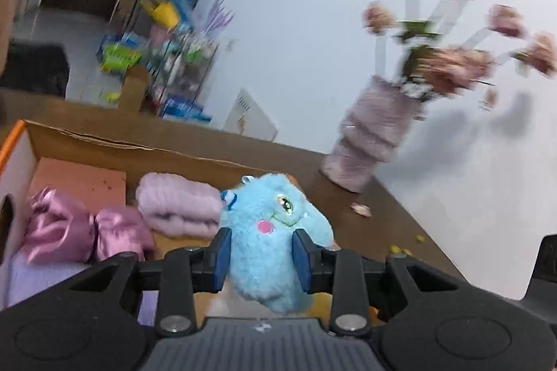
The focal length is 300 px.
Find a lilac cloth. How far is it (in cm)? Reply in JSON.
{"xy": [37, 280], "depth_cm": 15.3}
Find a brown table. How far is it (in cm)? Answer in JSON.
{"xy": [399, 216], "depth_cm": 65.1}
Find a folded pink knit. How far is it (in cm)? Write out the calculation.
Position in the image: (181, 203)
Edge pixels: (171, 237), (183, 177)
Apparent size = √((183 − 171)² + (237 − 177)²) = 61 px
True size ≈ 6.6 cm
Distance = focal length × true size ÷ apparent size = 300 × 6.6 ÷ 61 = 32.5 cm
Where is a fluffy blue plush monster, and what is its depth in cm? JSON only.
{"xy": [270, 236], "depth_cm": 14.7}
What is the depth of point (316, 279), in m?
0.10
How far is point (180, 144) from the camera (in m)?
0.47
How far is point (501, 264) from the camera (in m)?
0.48
